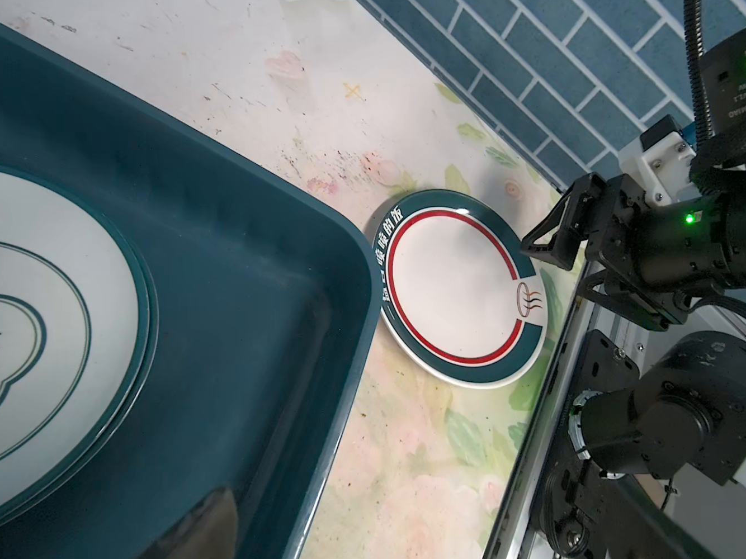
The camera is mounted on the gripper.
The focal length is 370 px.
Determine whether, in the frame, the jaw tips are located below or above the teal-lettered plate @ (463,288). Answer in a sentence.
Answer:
The jaw tips appear below the teal-lettered plate @ (463,288) in the frame.
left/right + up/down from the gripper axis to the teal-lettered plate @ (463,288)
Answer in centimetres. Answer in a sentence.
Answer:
The sideways and vertical offset from the gripper's axis to the teal-lettered plate @ (463,288) is 4.7 centimetres right and 7.7 centimetres down.
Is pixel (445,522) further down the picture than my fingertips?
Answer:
Yes.
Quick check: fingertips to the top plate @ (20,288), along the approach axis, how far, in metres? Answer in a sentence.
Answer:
The axial distance from the jaws to the top plate @ (20,288) is 0.124 metres.
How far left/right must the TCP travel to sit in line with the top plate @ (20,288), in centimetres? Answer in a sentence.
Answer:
Centering the tool tip on the top plate @ (20,288) calls for a sideways translation of 21.5 centimetres left.
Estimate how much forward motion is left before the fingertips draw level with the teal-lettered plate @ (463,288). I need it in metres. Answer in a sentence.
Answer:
The gripper's remaining advance to be level with the teal-lettered plate @ (463,288) is 0.257 metres.
